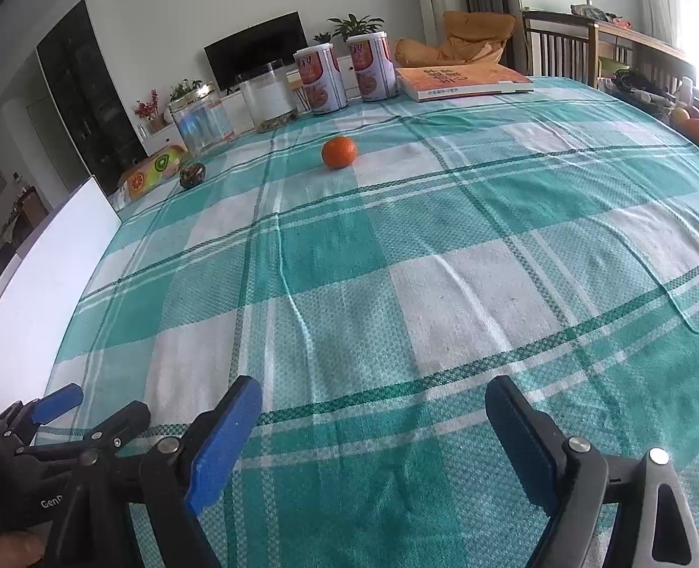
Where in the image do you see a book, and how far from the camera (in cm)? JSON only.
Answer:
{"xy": [462, 81], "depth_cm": 39.6}

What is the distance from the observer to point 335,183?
27.5cm

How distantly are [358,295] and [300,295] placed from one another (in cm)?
3.8

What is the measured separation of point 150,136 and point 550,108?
325.3 cm

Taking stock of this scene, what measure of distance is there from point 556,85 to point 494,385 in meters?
0.617

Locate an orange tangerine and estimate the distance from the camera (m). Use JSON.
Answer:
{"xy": [339, 152], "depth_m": 0.289}

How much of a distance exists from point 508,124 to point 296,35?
271.3 cm

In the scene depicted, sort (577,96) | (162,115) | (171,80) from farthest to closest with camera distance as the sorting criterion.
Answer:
1. (162,115)
2. (171,80)
3. (577,96)

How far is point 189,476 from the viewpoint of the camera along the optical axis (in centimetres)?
6.0

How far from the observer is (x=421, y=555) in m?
0.083

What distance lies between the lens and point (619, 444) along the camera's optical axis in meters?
0.084

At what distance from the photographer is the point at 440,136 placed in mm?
304

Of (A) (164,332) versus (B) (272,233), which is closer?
(A) (164,332)

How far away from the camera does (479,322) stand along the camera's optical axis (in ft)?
0.486

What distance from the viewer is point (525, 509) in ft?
0.273

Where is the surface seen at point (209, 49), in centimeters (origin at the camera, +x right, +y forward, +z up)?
(-127.8, 199.8, 206.3)

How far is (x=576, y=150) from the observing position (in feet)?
0.780

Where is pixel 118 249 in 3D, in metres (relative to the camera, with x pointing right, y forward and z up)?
(-0.320, 0.348, 0.049)

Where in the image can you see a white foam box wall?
[55,269]

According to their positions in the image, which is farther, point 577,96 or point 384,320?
point 577,96
